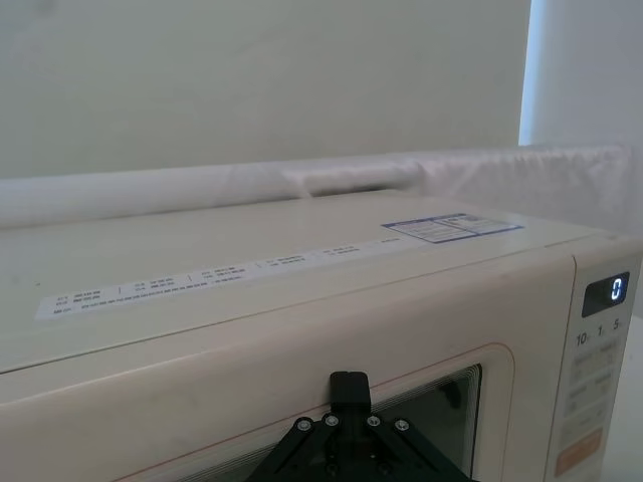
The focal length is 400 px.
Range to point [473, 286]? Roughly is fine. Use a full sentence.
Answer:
The range from the camera to point [473, 286] is 20 cm.
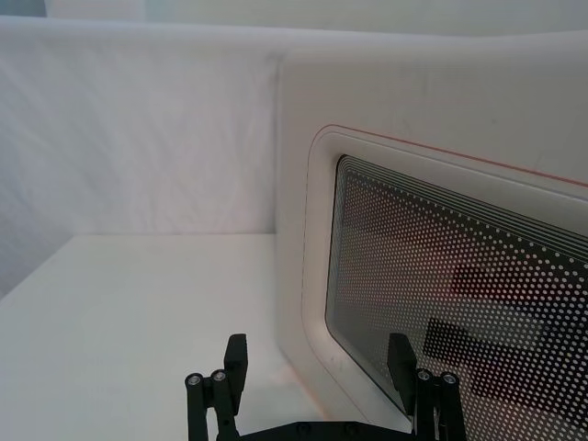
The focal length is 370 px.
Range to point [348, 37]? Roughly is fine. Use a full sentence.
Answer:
The range from the camera to point [348, 37] is 49 cm.
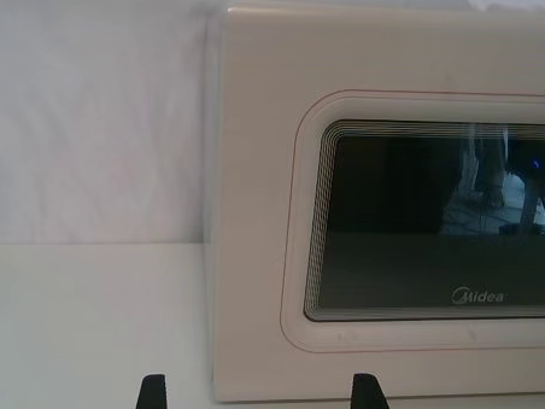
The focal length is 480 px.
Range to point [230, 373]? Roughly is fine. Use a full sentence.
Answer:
The range from the camera to point [230, 373] is 30 cm.
